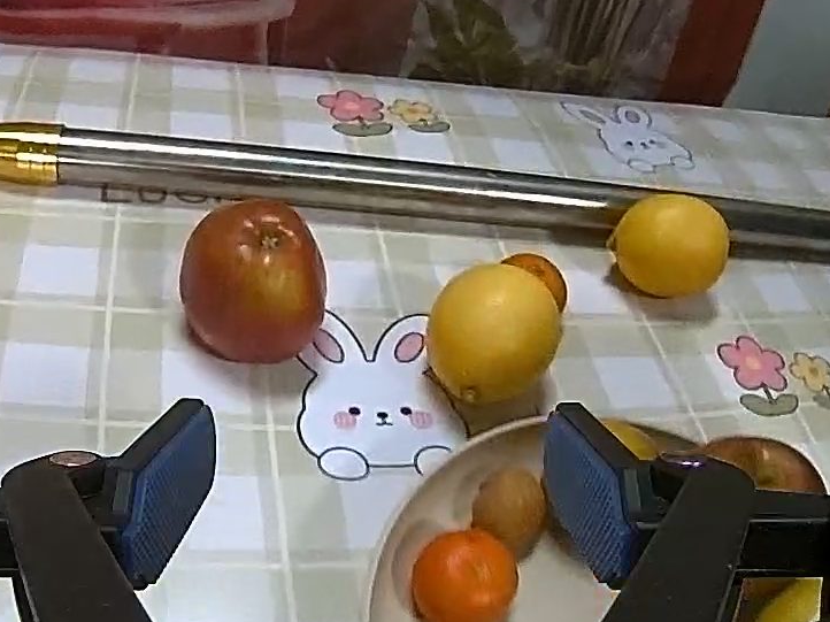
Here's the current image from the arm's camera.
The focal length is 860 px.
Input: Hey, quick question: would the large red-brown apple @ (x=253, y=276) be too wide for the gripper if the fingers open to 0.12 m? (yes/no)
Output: No
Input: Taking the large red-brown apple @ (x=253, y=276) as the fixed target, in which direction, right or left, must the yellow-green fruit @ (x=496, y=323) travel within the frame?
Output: Left
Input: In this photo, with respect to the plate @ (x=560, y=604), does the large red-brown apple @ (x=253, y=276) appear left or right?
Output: Left
